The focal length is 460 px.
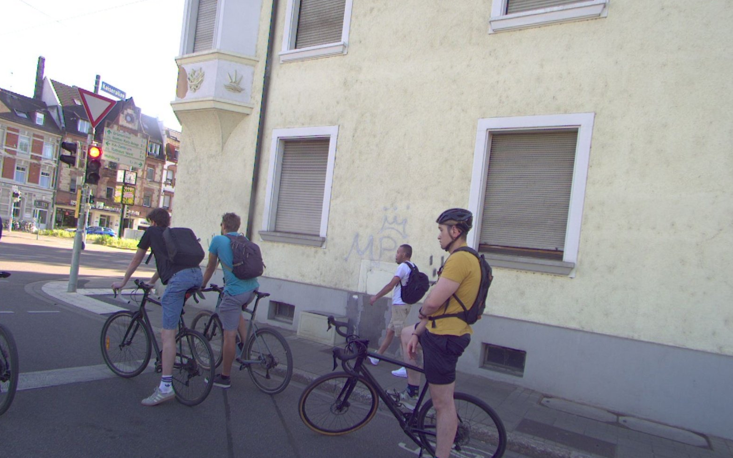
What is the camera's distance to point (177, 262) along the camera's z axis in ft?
13.9

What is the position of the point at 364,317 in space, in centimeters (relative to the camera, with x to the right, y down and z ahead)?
(-3, 140, 749)

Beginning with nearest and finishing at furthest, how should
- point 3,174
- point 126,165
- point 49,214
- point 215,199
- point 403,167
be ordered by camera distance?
point 403,167
point 215,199
point 126,165
point 3,174
point 49,214

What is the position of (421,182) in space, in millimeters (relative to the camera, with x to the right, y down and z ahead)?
(855, -697, 7338)

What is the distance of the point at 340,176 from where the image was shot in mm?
8135

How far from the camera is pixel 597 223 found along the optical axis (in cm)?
608

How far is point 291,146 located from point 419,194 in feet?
9.72

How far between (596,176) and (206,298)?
16.6 feet

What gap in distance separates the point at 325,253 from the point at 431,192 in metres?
2.15

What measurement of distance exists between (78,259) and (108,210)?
4330cm

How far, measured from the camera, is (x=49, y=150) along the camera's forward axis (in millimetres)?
53578

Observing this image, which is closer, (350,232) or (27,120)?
(350,232)

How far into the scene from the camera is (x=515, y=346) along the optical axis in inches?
248

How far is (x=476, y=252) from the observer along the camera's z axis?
10.8ft

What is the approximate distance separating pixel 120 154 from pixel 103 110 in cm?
96

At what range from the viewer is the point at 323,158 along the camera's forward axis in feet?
28.1

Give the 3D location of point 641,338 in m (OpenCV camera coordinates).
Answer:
(3.37, 1.30, 5.69)

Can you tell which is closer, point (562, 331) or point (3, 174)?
point (562, 331)

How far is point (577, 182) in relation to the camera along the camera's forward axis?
246 inches

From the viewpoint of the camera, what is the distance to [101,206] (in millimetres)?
56539

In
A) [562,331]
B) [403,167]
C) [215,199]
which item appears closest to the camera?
[562,331]

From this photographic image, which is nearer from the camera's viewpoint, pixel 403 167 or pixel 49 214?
pixel 403 167

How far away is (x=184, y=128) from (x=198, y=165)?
1.01m
